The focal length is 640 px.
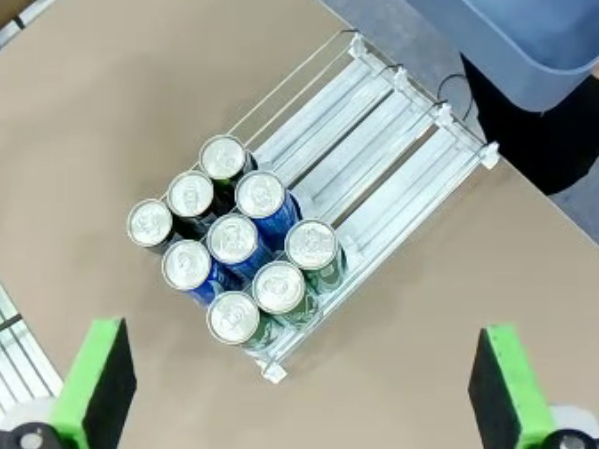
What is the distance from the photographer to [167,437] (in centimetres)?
73.0

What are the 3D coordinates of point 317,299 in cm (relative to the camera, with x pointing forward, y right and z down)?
(72.7, 2.0, 8.5)

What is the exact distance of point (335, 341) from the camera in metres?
0.73

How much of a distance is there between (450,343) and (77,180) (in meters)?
0.53

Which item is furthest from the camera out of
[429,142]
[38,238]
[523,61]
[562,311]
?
[38,238]

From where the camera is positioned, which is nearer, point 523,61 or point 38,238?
point 523,61

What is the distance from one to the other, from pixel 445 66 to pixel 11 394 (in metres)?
1.44

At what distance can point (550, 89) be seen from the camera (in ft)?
1.60

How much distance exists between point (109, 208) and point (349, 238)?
12.59 inches

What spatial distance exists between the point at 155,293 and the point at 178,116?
0.24 metres

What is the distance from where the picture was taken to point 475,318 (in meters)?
0.71

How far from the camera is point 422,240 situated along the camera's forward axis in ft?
2.45

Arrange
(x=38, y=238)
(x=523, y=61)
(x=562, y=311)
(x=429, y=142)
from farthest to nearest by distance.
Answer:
1. (x=38, y=238)
2. (x=429, y=142)
3. (x=562, y=311)
4. (x=523, y=61)

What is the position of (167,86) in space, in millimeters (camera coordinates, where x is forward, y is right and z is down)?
(860, -183, -191)

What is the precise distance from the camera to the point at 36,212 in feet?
2.76

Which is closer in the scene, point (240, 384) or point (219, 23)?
point (240, 384)

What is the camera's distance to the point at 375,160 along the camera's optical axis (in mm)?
779

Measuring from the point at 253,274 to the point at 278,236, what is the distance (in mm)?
49

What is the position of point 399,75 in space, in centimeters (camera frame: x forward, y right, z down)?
(78.9, 12.7, -18.8)

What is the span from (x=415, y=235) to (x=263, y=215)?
20.6cm

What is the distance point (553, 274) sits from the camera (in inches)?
27.90

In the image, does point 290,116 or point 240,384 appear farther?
point 290,116

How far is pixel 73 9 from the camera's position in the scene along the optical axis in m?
0.93
